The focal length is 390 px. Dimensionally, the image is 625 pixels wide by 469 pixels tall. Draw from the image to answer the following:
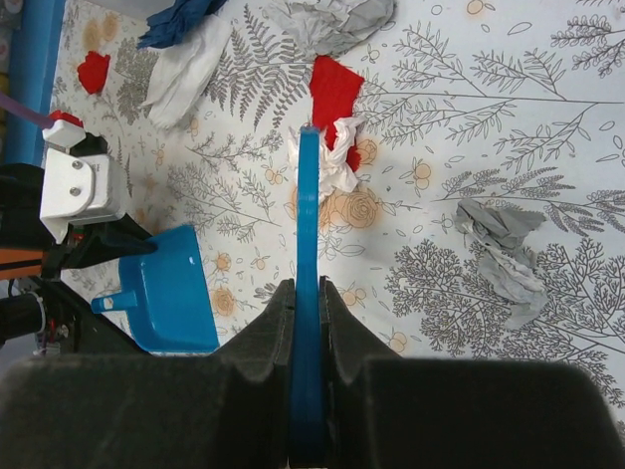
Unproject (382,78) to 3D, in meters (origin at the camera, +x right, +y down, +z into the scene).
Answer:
(0.047, -0.104, 0.260)

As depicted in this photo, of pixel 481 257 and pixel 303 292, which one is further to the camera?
pixel 481 257

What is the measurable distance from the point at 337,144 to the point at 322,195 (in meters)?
0.043

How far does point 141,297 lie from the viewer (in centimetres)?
43.8

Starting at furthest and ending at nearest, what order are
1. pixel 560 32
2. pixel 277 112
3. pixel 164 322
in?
pixel 164 322 > pixel 277 112 > pixel 560 32

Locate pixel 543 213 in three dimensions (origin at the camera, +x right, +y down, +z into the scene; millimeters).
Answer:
(128, -12, 215)

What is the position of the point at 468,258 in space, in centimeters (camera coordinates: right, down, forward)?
(9.6, 1.5, 24.1)

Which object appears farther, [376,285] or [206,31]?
[206,31]

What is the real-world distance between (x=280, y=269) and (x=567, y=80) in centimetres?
23.2

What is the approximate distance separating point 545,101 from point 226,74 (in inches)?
9.80

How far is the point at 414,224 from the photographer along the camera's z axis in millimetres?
258

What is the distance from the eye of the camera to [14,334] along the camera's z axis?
1.840ft

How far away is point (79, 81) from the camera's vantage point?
484 mm

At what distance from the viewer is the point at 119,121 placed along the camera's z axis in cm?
44.3

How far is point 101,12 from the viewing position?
1.447ft

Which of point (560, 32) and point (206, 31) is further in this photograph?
point (206, 31)

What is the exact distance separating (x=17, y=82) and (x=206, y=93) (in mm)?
398

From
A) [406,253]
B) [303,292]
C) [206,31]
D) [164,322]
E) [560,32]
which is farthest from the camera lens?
[164,322]

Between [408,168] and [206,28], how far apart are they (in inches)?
8.92

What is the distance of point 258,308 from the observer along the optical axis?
0.348 m

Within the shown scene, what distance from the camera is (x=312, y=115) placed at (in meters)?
0.293

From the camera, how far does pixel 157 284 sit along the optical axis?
1.403 ft

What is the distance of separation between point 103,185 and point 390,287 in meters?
0.208
